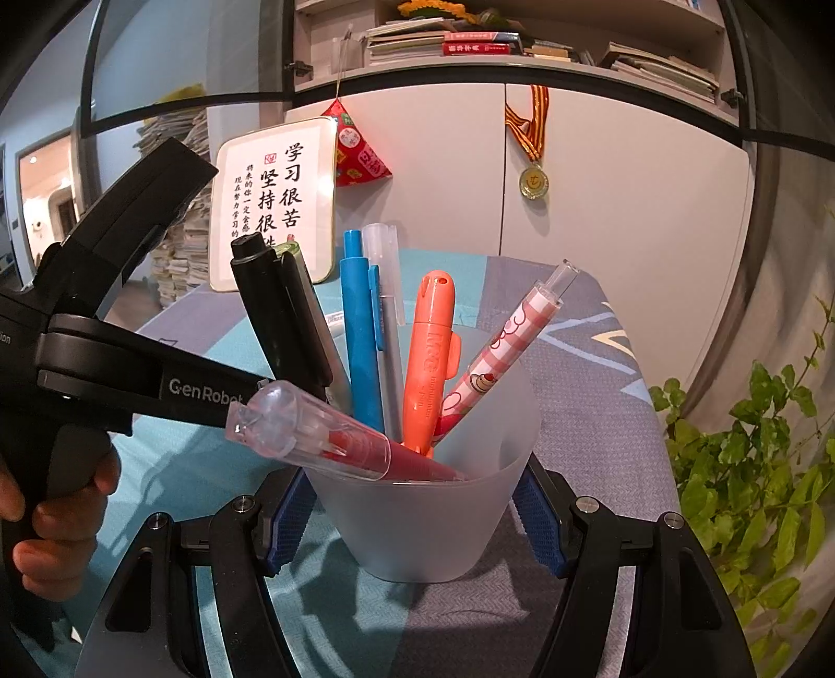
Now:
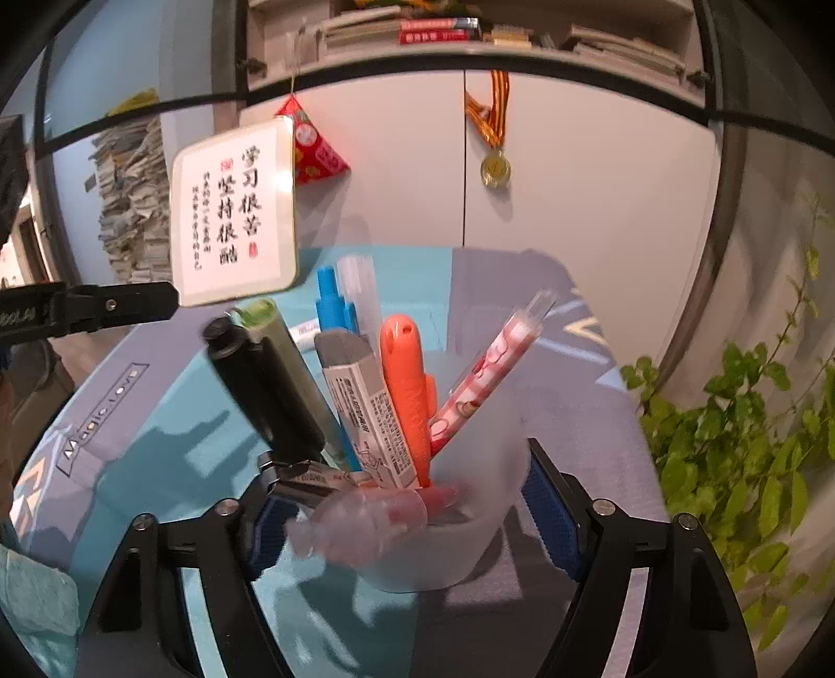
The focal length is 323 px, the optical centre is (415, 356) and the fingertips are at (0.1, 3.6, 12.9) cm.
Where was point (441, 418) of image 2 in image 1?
[455, 390]
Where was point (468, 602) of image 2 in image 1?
[466, 600]
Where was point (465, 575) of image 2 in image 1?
[466, 570]
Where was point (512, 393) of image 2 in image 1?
[535, 393]
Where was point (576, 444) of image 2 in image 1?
[597, 449]
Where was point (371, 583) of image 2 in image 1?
[373, 571]
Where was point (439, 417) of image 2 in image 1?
[454, 389]
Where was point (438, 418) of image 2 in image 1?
[452, 389]
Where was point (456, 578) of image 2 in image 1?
[458, 572]
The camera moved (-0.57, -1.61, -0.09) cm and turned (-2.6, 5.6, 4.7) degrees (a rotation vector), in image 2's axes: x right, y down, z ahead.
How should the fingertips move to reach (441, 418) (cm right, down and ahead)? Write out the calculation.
Match in image 1: (455, 390)
Lens distortion: small
Corrected for the turn = (455, 390) rotated by (2.6, -5.6, -4.7) degrees = (425, 373)
Parallax in y = 373 - 418 = -45 px
Pixels from centre = 373 - 356 = 17 px
Depth = (focal length * move down - pixels from centre * move ahead) / parallax = (323 * (-1.61) - 17 * (-0.09)) / (-45) = (-520.03 - (-1.53)) / (-45) = -518.5 / (-45) = 11.5 cm
Right of the camera = (x - centre x) * depth / focal length = (441 - 415) * 11.5 / 323 = 0.9 cm
Down from the camera = (y - centre y) * depth / focal length = (418 - 356) * 11.5 / 323 = 2.2 cm
From the fingertips = (right, down, depth) - fingertips = (0.9, 2.2, 11.5) - (0.1, 3.6, 12.9) = (0.8, -1.4, -1.4) cm
Between the fingers? maybe
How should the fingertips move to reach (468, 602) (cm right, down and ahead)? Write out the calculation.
Match in image 1: (466, 600)
Lens distortion: too large to triangulate
Estimated depth ≈ 11.8 cm
Right of the camera ≈ 2.5 cm
Down from the camera ≈ 11.6 cm
From the fingertips = (right, down, depth) - fingertips = (2.5, 11.6, 11.8) - (0.1, 3.6, 12.9) = (2.4, 8.0, -1.1) cm
Between the fingers? no
